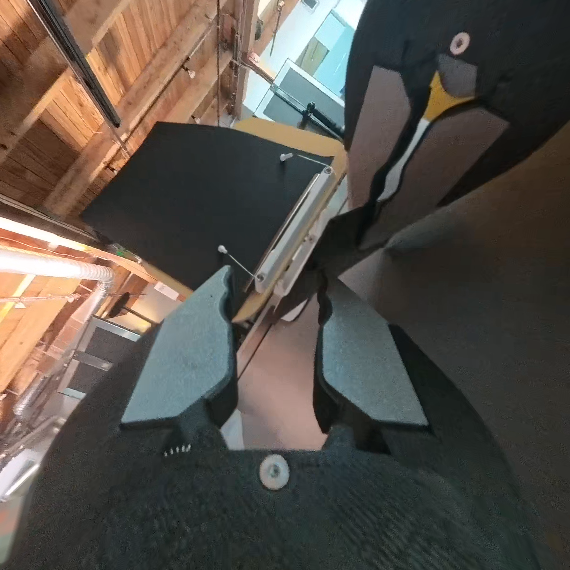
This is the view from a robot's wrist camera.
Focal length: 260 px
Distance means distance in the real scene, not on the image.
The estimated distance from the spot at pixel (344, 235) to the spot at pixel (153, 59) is 522 cm.
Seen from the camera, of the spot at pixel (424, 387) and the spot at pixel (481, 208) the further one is the spot at pixel (481, 208).
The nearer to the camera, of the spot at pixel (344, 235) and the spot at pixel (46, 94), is the spot at pixel (344, 235).
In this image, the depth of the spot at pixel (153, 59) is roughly 377 cm.
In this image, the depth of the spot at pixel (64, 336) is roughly 457 cm.
